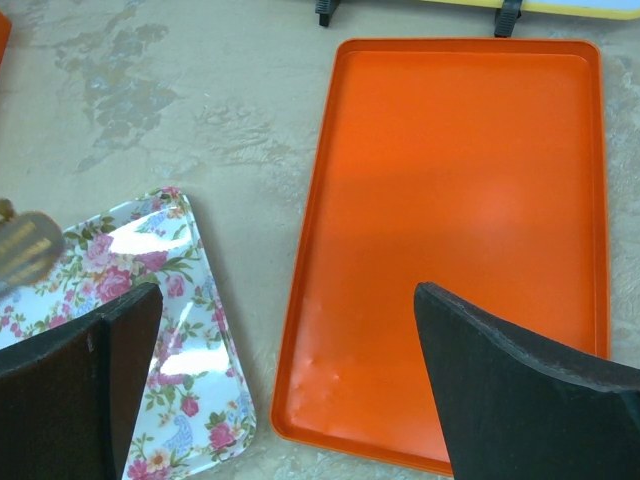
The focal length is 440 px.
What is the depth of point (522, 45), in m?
0.34
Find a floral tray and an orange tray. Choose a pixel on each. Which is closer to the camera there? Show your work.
Floral tray: pixel (137, 245), depth ≈ 35.6 cm
Orange tray: pixel (458, 202), depth ≈ 31.9 cm
Depths: 31.9 < 35.6
Answer: orange tray
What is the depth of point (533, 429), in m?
0.08
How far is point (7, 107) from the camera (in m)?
0.44
